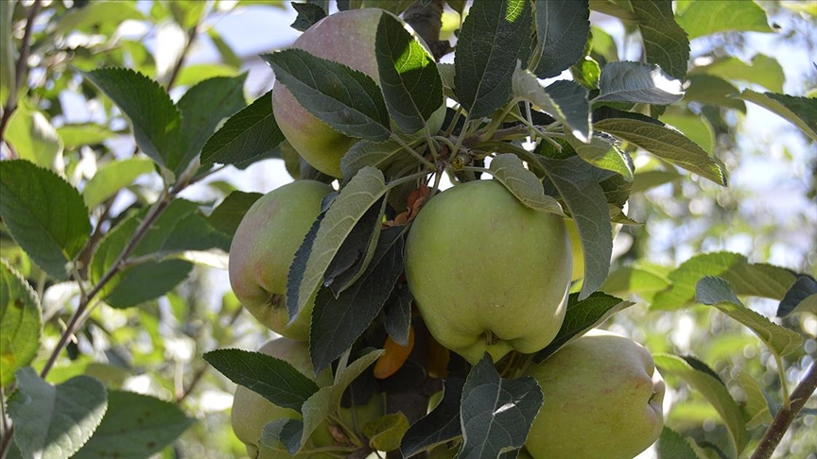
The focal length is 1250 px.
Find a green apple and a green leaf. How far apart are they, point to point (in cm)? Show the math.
Green apple: at (489, 271), depth ≈ 54.7 cm
Green leaf: at (336, 232), depth ≈ 54.5 cm
Offset across the image ≈ 6.9 cm
Depth offset = 54.7 - 54.5 = 0.2 cm
Total distance = sqrt(offset across the image^2 + depth offset^2) = sqrt(6.9^2 + 0.2^2) = 6.9 cm
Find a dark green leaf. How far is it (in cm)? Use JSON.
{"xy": [333, 93], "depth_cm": 56.1}
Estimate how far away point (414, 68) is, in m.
0.557
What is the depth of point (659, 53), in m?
0.661
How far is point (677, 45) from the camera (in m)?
0.653
